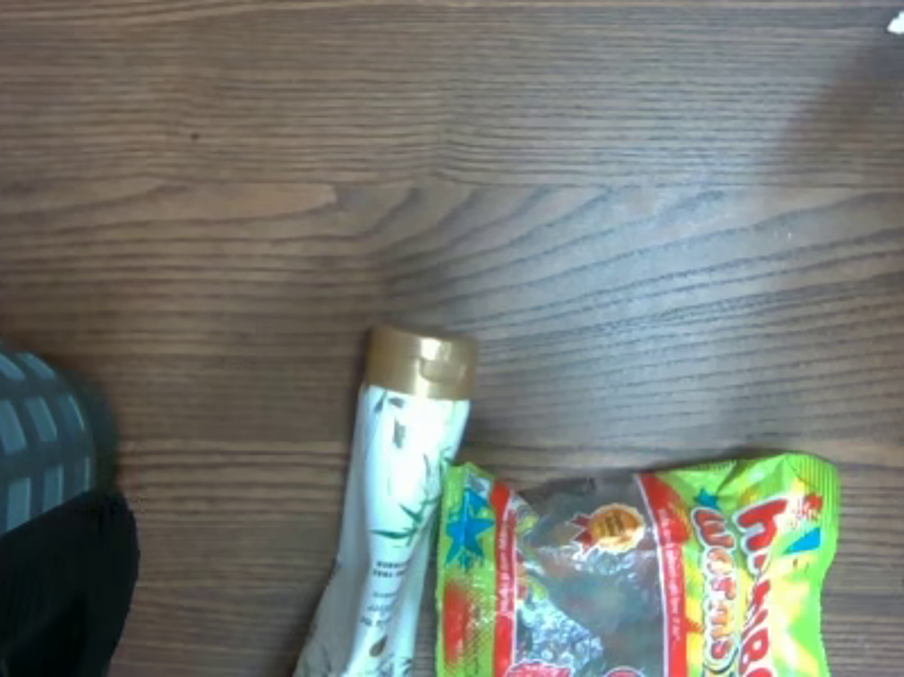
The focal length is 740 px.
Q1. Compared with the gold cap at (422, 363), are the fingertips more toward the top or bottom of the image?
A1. The fingertips are closer to the bottom edge than the gold cap at (422, 363).

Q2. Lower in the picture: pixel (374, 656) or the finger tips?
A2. In the picture, pixel (374, 656) appears lower than the finger tips.

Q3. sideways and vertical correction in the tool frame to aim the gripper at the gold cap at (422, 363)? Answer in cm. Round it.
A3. To line the gripper up with the gold cap at (422, 363) in its own frame, it should move 4 cm left and 9 cm down.

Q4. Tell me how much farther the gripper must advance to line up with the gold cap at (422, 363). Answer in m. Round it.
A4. That'd be 0.18 m.

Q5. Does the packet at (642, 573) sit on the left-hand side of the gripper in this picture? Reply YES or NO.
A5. NO

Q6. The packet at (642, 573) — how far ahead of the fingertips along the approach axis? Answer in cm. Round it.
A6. Approx. 15 cm.

